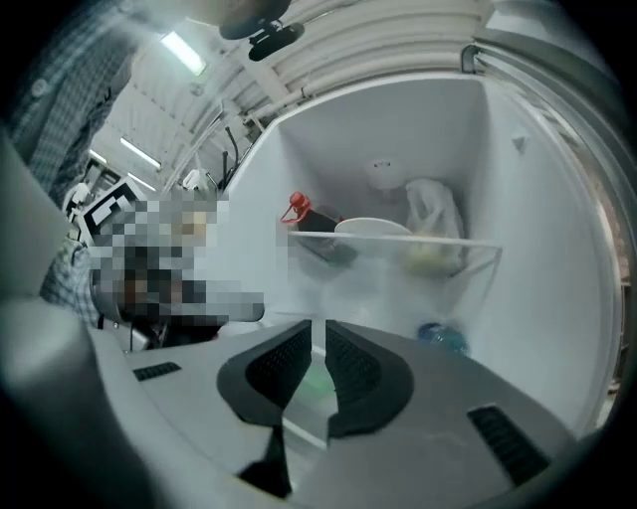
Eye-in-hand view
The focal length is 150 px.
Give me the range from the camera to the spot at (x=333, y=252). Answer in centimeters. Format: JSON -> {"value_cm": 41.6}
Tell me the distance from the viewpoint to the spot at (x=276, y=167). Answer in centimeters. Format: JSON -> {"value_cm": 31.2}
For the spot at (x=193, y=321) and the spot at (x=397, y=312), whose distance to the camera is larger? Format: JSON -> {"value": "spot at (x=397, y=312)"}
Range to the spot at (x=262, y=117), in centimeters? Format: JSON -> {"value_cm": 121.3}
